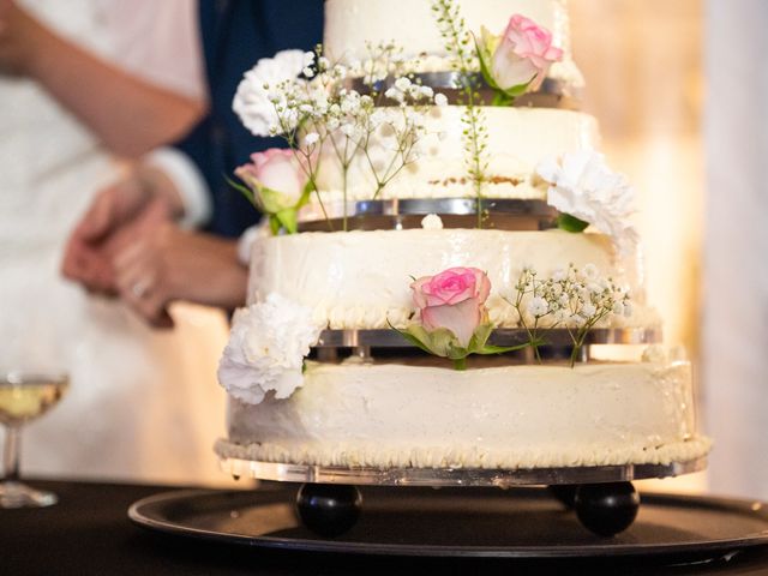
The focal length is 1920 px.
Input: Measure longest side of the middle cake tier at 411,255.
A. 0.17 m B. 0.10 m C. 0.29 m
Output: C. 0.29 m
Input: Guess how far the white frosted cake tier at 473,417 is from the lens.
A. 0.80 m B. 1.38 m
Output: B. 1.38 m
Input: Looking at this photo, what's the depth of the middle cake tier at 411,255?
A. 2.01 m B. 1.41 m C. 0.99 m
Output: B. 1.41 m
